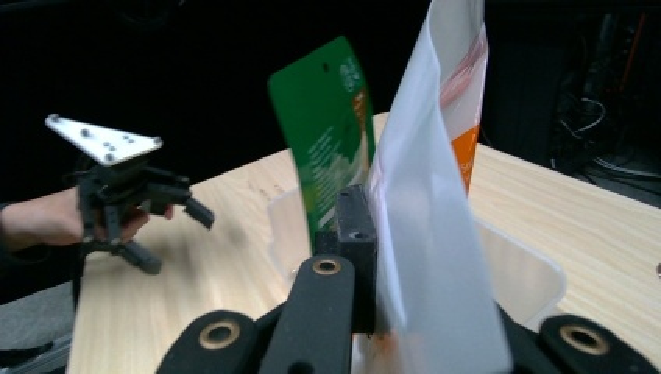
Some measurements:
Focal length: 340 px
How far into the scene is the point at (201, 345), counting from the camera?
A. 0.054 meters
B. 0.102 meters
A
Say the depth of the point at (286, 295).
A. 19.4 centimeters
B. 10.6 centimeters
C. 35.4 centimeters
C
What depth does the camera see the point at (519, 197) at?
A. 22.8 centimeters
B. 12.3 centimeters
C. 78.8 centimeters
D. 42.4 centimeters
D
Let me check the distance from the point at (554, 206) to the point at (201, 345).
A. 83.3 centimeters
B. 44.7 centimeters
B
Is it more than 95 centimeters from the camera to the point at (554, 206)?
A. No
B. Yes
A
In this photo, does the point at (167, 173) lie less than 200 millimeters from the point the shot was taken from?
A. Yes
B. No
B
